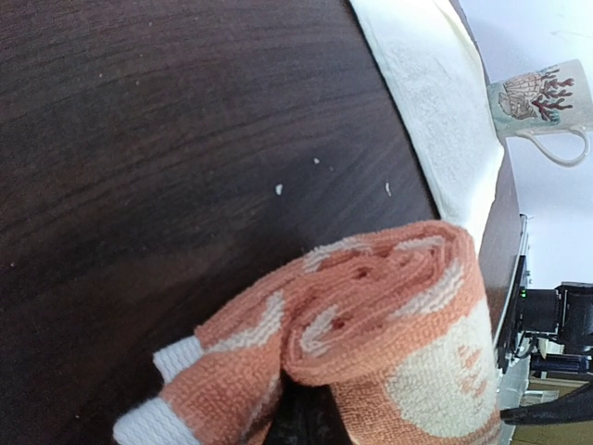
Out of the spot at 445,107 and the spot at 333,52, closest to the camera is the spot at 333,52.
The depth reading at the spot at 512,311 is 34.8 cm.
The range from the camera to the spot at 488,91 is 32.2 cm.
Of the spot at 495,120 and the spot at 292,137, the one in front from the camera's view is the spot at 292,137.
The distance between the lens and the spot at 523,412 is 8.2 cm.
